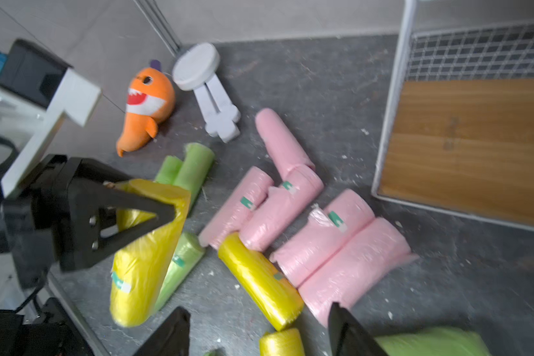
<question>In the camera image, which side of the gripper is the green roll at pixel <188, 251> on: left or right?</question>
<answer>left</answer>
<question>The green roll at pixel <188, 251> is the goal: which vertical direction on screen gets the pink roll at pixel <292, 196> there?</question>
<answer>down</answer>
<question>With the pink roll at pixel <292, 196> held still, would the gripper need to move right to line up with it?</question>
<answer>yes</answer>
